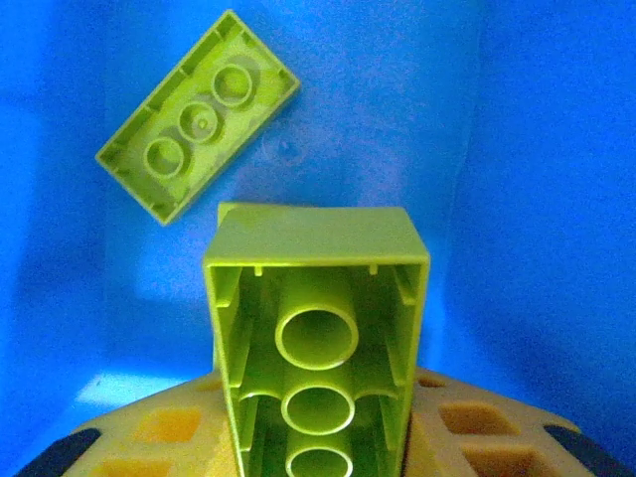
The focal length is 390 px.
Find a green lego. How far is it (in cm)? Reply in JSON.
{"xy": [229, 86], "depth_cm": 12.9}
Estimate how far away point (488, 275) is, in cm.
11.3
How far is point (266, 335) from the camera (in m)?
0.08
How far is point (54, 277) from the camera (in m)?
0.12
